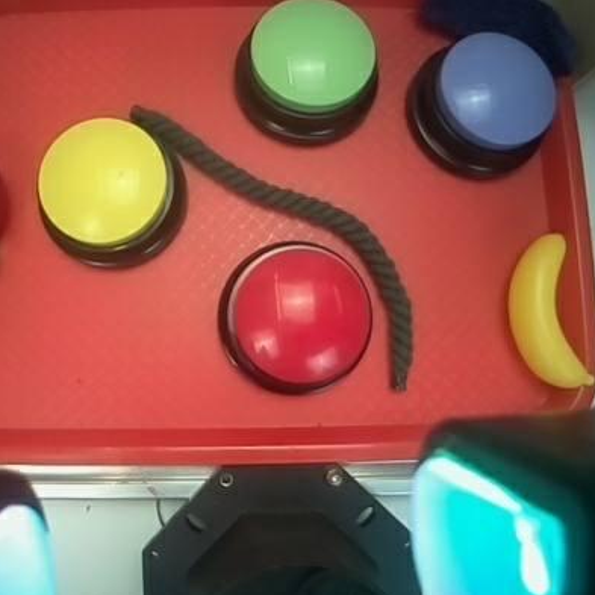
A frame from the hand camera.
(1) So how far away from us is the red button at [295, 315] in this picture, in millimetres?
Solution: roughly 250 mm
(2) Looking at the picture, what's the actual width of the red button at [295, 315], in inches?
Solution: roughly 3.1 in
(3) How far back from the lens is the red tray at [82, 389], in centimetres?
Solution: roughly 28.0 cm
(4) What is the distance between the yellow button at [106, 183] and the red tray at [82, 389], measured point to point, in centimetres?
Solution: roughly 11.4 cm
